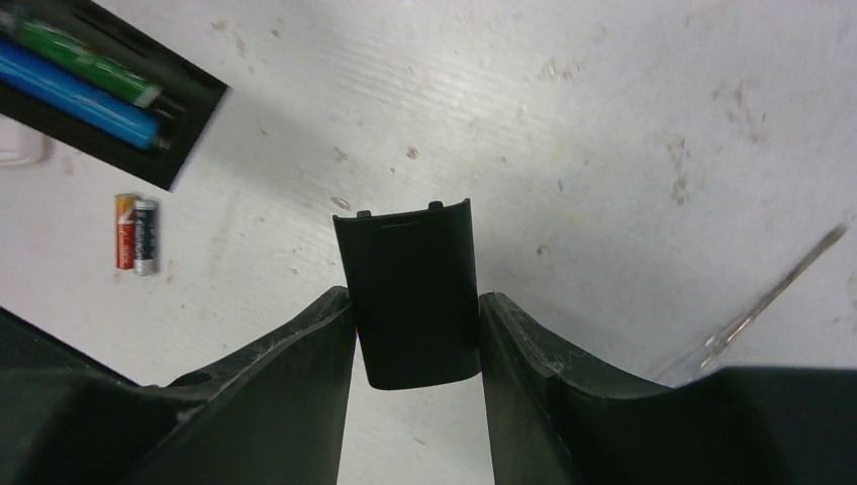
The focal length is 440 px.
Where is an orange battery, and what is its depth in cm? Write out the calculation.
Pixel: (126, 219)
Edge pixels: (127, 194), (127, 269)
Size in the image = 269 - 194 = 75 px
Actual size ~ 4.3 cm
Depth = focal length * actual size / size in the image = 440 * 4.3 / 75 = 25.2 cm
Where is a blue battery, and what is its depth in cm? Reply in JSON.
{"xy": [30, 75], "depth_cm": 11.3}
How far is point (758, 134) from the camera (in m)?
0.183
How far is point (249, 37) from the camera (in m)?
0.225
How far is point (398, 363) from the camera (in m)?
0.140
